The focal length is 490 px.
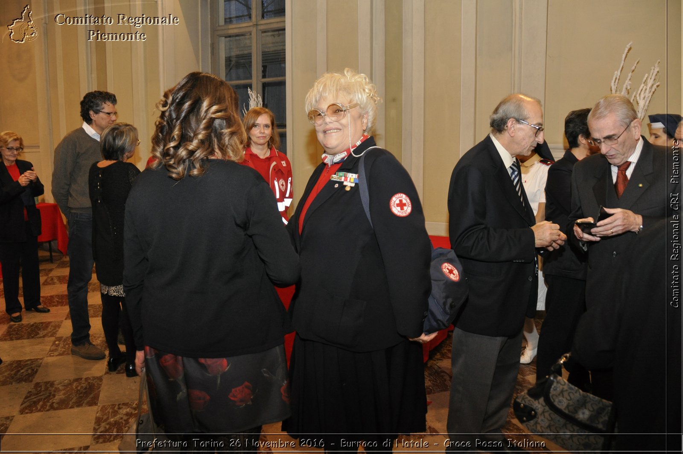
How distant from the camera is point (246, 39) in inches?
259

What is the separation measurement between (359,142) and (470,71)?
3140 millimetres

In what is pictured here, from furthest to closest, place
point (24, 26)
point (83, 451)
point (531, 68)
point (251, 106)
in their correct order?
point (24, 26)
point (251, 106)
point (531, 68)
point (83, 451)

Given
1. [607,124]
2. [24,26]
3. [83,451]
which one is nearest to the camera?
[607,124]

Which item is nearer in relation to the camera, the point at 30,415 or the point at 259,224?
the point at 259,224

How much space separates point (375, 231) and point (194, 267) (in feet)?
2.05

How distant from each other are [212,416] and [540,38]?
417 cm

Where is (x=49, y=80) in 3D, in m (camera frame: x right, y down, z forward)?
(-4.28, -2.14, 7.22)

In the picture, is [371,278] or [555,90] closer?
[371,278]

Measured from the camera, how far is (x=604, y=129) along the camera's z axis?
202cm

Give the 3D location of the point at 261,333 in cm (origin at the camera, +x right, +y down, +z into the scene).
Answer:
(-27, 36, 167)

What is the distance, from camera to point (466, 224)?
2.13 m

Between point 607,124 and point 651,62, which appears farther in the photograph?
point 651,62

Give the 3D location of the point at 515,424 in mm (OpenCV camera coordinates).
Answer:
(977, 1110, 2770)

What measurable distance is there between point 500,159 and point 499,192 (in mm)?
149

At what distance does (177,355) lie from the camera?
164 cm

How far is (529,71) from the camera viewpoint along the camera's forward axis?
4.40 m

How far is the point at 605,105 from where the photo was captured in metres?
2.02

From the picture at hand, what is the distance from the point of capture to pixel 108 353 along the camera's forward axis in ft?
12.7

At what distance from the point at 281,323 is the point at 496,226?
1.06 m

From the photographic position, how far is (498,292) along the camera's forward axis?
2.19m

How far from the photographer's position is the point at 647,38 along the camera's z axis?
410 cm

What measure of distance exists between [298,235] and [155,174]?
61cm
